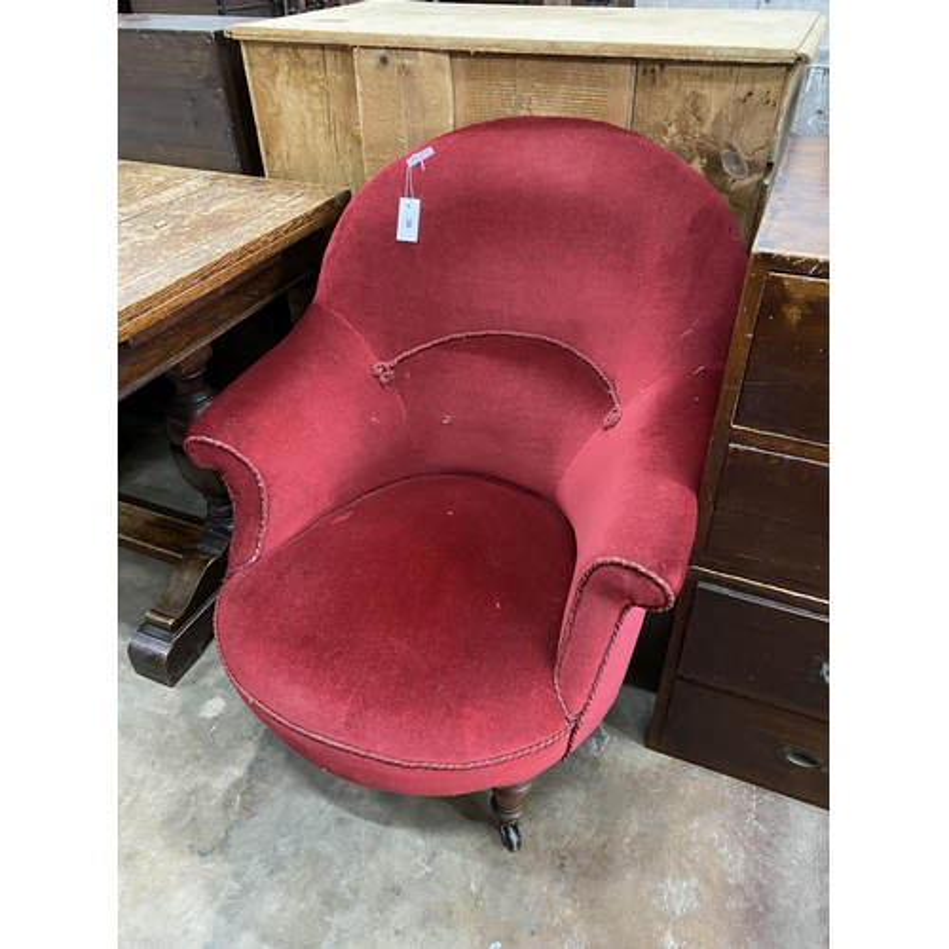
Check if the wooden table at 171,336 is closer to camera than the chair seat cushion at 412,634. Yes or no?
No.
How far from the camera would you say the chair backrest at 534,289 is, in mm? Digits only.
1554
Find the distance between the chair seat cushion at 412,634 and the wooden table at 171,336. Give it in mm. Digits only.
610
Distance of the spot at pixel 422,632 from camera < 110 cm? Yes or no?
No.
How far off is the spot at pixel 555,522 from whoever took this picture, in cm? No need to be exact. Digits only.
158
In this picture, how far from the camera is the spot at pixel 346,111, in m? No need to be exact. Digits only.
1.77
